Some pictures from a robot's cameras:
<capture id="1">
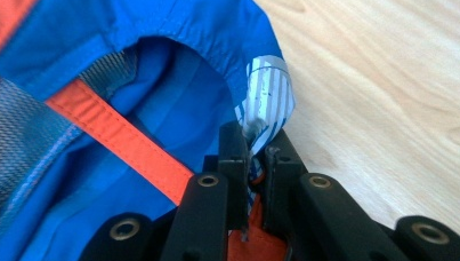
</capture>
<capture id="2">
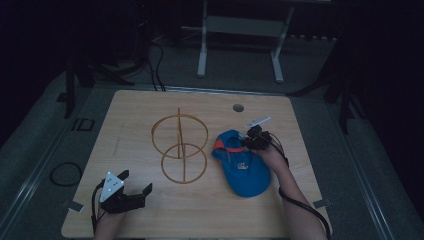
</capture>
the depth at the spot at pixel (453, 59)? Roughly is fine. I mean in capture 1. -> 142 mm
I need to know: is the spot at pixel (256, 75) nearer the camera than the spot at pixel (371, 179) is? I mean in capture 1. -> yep
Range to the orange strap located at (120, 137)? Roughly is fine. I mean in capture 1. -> 86 mm
